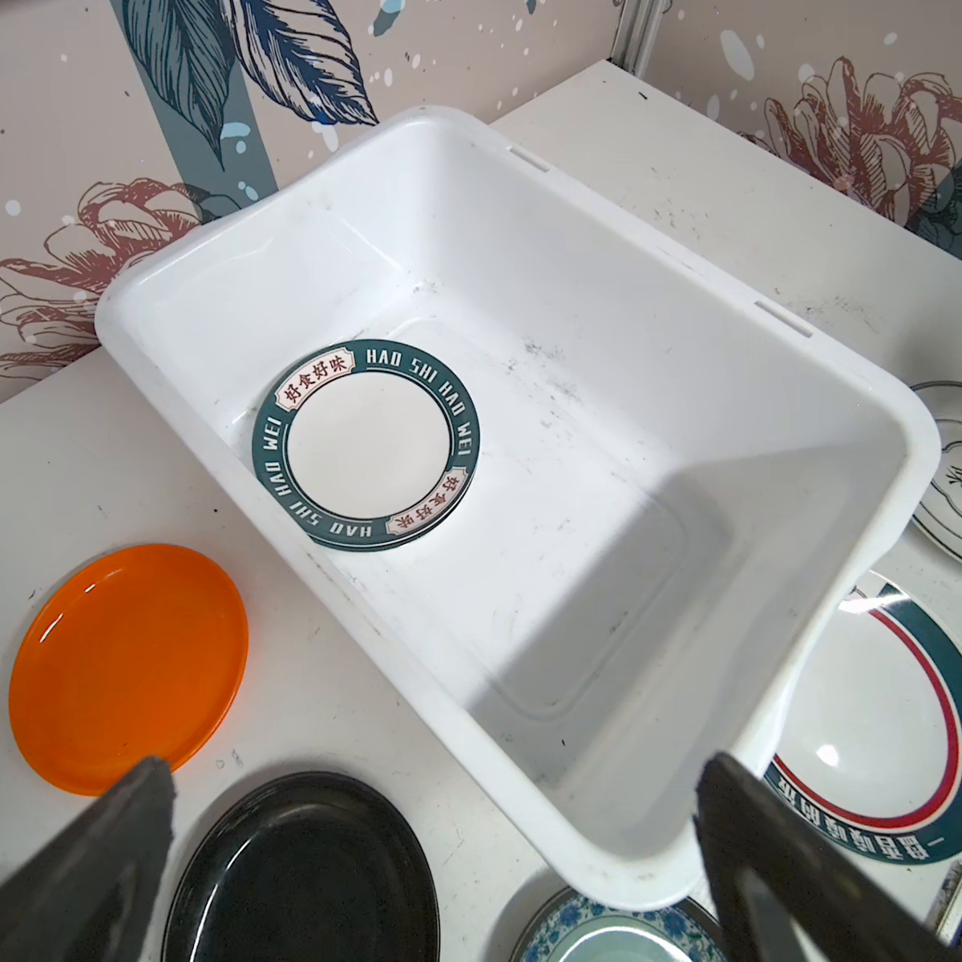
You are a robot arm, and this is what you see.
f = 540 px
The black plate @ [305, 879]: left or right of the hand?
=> left
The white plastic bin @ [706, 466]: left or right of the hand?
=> right
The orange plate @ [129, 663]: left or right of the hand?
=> left
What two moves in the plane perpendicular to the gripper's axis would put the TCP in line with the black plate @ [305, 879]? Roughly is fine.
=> left 3 inches, down 10 inches
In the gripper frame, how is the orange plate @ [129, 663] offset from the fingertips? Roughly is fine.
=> left 8 inches, down 7 inches, forward 9 inches
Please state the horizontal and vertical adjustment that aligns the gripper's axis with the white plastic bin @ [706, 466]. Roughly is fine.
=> right 9 inches, down 4 inches
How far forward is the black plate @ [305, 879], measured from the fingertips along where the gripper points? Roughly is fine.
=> 5 inches
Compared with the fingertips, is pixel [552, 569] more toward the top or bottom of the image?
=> top
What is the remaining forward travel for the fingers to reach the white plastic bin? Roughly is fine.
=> 13 inches
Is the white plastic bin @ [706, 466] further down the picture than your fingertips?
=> no
